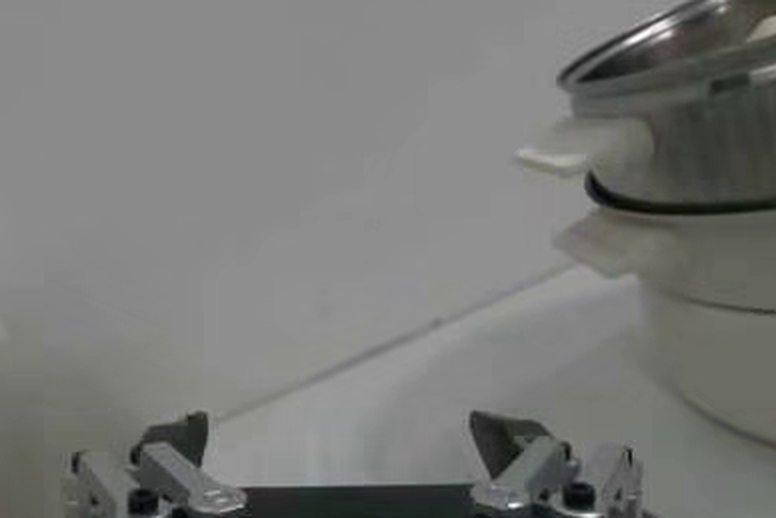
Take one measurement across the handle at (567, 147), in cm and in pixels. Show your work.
Physical span ~ 7.0 cm
Edge pixels: (517, 159), (649, 130)
Apparent span = sqrt((649 - 517)**2 + (159 - 130)**2) = 135 px
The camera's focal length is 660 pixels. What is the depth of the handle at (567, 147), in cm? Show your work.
Distance from the camera = focal length * physical span / apparent span = 660 * 7.0 / 135 = 34.2 cm
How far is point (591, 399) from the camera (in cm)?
45.8
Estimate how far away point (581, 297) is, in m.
0.61
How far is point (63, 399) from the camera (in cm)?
70.4
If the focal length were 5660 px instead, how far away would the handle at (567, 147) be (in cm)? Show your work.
Distance from the camera = focal length * physical span / apparent span = 5660 * 7.0 / 135 = 293.5 cm
